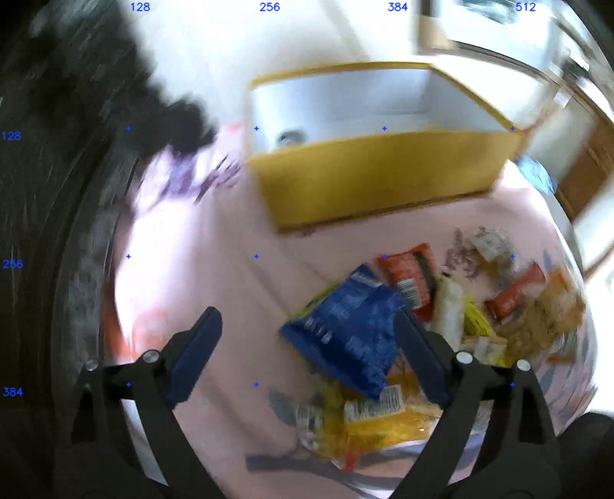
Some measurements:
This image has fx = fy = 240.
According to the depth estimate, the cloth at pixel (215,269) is 10.4 inches from the camera.
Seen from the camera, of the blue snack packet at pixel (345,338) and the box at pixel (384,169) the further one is the box.
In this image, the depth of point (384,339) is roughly 6.3 inches.
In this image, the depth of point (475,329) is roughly 6.6 inches.
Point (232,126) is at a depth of 17.5 inches.
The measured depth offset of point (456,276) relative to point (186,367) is 5.9 inches.
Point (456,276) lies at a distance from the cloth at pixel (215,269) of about 10.8 inches.
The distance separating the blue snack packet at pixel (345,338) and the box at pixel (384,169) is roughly 6.1 inches.
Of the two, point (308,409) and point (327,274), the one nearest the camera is point (308,409).
